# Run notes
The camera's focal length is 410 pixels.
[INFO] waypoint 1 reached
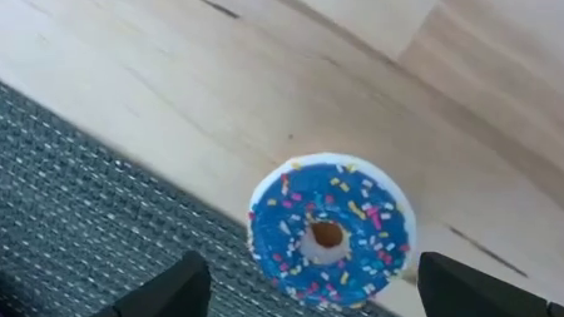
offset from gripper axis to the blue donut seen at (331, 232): 0.005 metres right, 0.005 metres up
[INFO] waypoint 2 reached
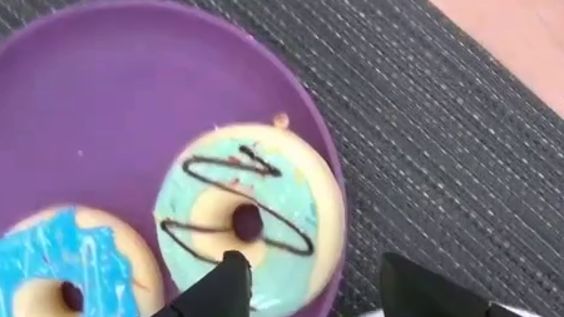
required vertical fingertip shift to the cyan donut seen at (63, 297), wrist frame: 0.051 metres down
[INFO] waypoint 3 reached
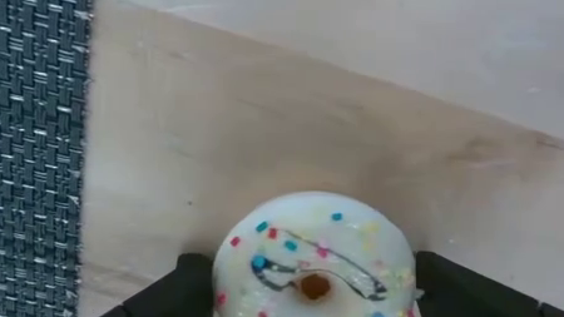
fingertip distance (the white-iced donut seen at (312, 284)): 0.017 metres
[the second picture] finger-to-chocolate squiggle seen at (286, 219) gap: 0.047 metres
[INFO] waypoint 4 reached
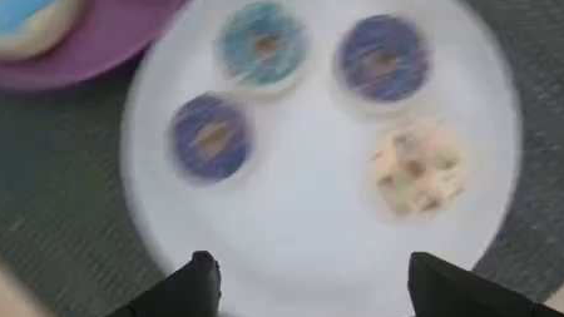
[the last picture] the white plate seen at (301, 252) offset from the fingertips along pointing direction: 0.105 metres
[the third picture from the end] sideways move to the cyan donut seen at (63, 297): 0.109 metres left
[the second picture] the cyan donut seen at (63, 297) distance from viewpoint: 0.186 metres
